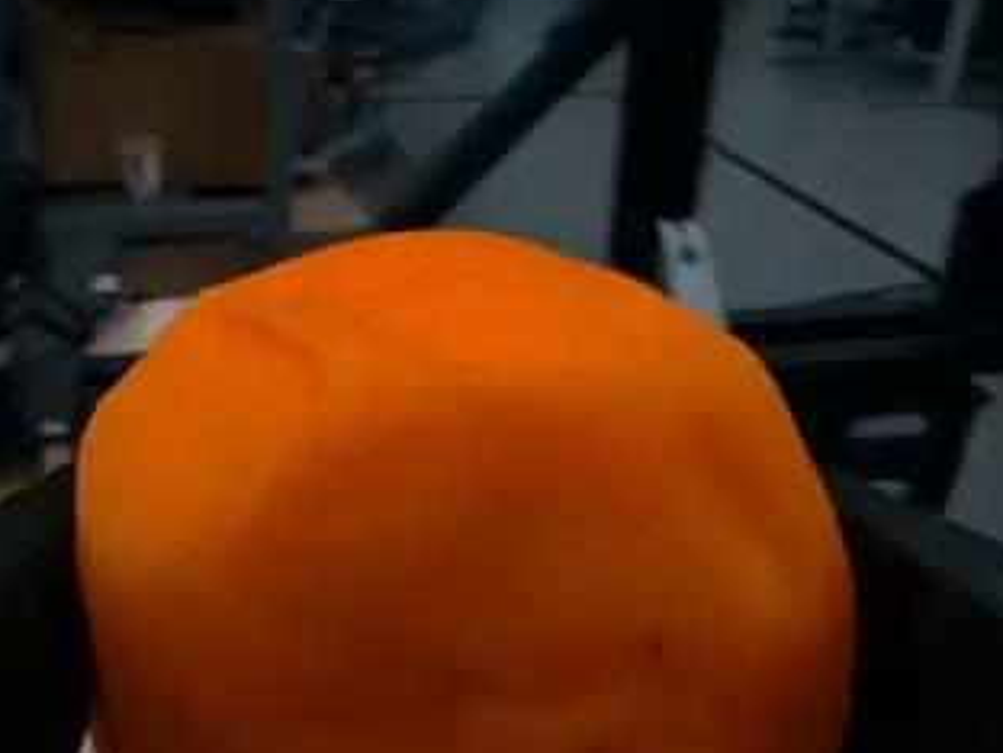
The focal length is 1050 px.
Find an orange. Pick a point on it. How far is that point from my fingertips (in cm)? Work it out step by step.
Where the fingertips would meet: pixel (457, 514), depth ≈ 11.0 cm
Orange: pixel (458, 561), depth ≈ 8.2 cm
Forward = object depth − fingertip depth = 8.2 − 11.0 = -2.8 cm
Right of the fingertips ≈ -0.3 cm
Down from the fingertips ≈ -0.1 cm
Total distance = √(forward² + right² + down²) = √((-2.8)² + (-0.3)² + (-0.1)²) = 2.8 cm
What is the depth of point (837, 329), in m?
0.645
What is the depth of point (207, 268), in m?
2.265
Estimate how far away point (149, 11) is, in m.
2.171
